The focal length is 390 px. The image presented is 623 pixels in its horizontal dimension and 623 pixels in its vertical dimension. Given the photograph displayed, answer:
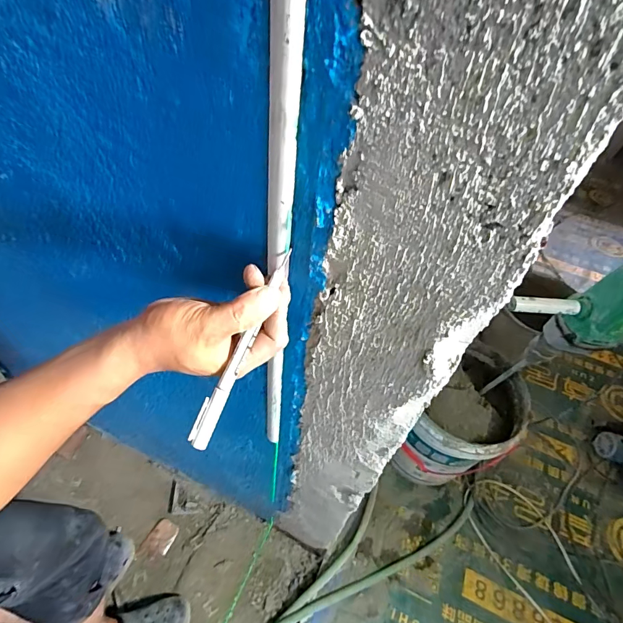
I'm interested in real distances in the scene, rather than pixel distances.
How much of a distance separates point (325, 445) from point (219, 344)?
1.073 ft

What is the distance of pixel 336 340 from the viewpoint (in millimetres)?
367

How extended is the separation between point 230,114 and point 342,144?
84 millimetres

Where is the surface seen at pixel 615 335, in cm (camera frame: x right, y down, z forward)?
(50.7, 4.0, 64.3)

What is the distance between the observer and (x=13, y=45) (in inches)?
11.54

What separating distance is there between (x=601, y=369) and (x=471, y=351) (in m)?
0.775

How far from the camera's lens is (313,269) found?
0.313 meters

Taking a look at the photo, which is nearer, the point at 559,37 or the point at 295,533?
the point at 559,37

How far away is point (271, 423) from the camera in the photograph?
57.5cm

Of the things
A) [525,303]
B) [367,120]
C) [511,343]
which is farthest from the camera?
[511,343]

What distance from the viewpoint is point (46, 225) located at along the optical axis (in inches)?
18.08

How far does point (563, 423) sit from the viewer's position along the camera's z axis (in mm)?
1305

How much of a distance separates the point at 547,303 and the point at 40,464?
715mm

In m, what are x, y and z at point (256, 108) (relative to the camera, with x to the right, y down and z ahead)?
(-0.036, -0.130, 0.248)

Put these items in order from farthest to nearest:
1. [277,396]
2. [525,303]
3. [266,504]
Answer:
[266,504] → [525,303] → [277,396]

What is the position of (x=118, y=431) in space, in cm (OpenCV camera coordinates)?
(-56.8, 35.2, 113.5)

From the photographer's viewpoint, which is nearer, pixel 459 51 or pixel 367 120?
pixel 459 51

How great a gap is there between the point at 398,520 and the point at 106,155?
111.1cm

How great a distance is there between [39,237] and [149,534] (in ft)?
3.097

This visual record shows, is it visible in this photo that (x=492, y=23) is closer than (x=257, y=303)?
Yes

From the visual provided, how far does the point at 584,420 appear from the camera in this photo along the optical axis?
4.259 feet

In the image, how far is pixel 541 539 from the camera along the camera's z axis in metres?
1.069

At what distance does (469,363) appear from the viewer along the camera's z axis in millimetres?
1084
